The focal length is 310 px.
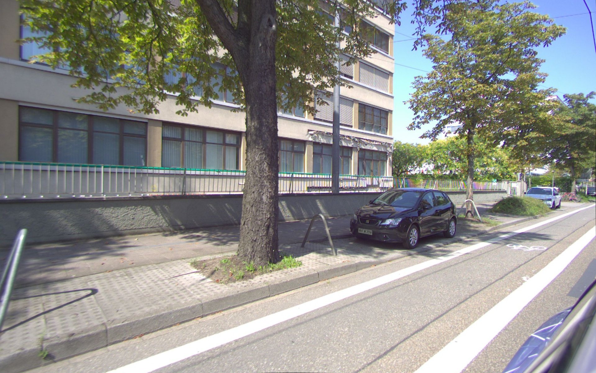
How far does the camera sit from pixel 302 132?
23.8m

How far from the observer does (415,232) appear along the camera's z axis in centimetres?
762

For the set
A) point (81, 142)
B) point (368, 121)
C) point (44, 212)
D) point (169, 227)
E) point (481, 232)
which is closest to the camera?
point (44, 212)

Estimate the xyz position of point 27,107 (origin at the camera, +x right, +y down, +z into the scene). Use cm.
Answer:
(-1158, -317, 1339)

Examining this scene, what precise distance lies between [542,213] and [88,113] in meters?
23.1

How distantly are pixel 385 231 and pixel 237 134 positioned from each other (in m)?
14.8

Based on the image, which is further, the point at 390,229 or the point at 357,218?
the point at 357,218

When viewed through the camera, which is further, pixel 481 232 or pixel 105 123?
pixel 105 123

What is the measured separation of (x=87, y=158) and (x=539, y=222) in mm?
20554

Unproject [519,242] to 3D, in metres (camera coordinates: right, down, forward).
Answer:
(5.93, 1.52, 8.11)

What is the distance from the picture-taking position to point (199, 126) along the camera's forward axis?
18566 mm

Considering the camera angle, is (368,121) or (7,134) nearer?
(7,134)

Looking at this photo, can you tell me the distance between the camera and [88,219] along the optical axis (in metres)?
7.10

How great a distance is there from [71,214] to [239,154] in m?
13.7

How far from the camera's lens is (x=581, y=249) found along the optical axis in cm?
715

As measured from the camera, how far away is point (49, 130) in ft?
46.3

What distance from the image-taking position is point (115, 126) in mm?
15879

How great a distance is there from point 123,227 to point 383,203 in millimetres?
6706

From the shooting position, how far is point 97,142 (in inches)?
605

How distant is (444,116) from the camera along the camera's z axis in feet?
47.1

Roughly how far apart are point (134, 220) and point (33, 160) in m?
9.73

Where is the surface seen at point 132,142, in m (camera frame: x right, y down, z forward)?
(-8.61, -2.09, 16.40)

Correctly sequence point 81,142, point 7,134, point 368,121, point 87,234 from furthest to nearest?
1. point 368,121
2. point 81,142
3. point 7,134
4. point 87,234
